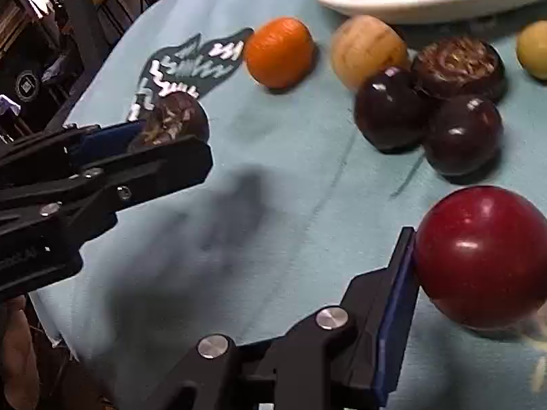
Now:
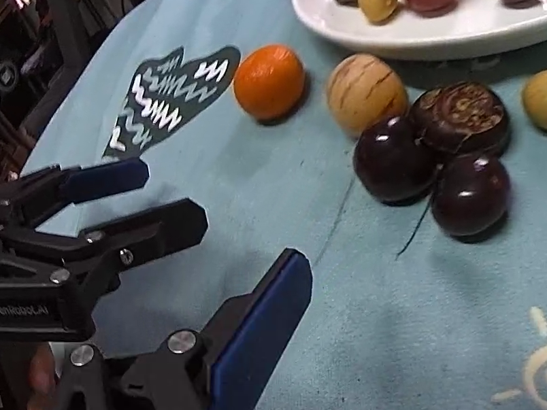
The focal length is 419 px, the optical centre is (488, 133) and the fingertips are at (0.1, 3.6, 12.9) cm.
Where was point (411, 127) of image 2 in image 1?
[408, 78]
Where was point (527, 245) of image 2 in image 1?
[518, 184]
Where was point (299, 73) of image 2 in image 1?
[307, 43]
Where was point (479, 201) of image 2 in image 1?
[469, 140]
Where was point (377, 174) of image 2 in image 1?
[375, 122]
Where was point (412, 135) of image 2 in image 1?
[409, 85]
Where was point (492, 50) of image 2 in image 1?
[487, 9]
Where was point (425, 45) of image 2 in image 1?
[422, 4]
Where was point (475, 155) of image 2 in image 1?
[468, 97]
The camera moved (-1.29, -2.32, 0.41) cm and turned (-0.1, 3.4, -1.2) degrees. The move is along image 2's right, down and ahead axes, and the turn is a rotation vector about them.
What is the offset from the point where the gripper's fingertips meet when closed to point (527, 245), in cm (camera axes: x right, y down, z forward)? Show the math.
Match in image 1: (518, 184)
Lens distortion: small
With the camera's turn undone = (518, 184) rotated by (0.1, -3.4, 1.2) degrees = (492, 183)
Disparity in y = 183 - 245 = -62 px
Pixels from centre = 183 - 133 = 50 px
Depth = (focal length * move down - pixels from centre * move ahead) / disparity = (419 * (-2.32) - 50 * 0.41) / (-62) = (-972.08 - 20.5) / (-62) = -992.58 / (-62) = 16.0 cm
Right of the camera = (x - centre x) * depth / focal length = (527 - 488) * 16.0 / 419 = 1.5 cm
Down from the camera = (y - centre y) * depth / focal length = (245 - 133) * 16.0 / 419 = 4.3 cm
From the fingertips = (right, down, depth) - fingertips = (1.5, 4.3, 16.0) - (0.1, 3.6, 12.9) = (1.4, 0.7, 3.1) cm
Between the fingers? no
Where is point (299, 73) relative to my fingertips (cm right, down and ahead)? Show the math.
Match in image 1: (307, 43)
Lens distortion: too large to triangulate
Depth by eye ≈ 21.9 cm
Right of the camera ≈ -10.7 cm
Down from the camera ≈ -3.4 cm
From the fingertips = (right, down, depth) - fingertips = (-10.7, -3.4, 21.9) - (0.1, 3.6, 12.9) = (-10.8, -7.0, 9.0) cm
Between the fingers? no
